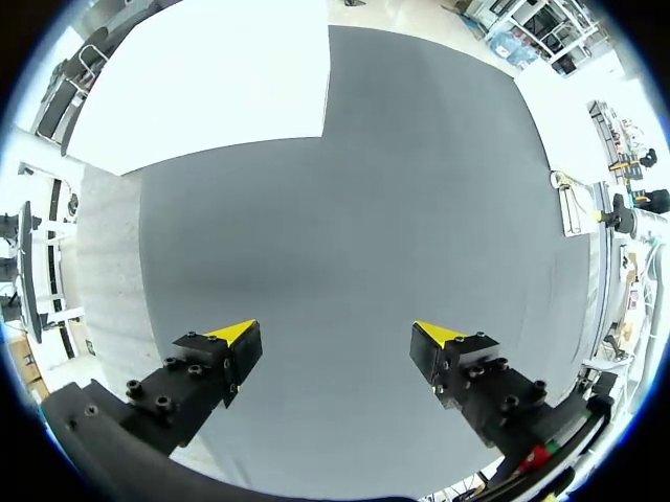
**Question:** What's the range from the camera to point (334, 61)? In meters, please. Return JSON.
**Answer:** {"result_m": 0.29}

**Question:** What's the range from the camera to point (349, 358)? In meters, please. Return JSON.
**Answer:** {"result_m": 0.28}

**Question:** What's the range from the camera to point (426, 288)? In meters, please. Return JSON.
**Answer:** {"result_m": 0.29}

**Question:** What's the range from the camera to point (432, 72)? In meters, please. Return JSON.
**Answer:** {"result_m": 0.31}

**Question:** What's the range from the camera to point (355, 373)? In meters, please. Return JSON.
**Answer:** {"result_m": 0.28}

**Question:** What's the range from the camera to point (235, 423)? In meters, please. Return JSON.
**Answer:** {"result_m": 0.26}

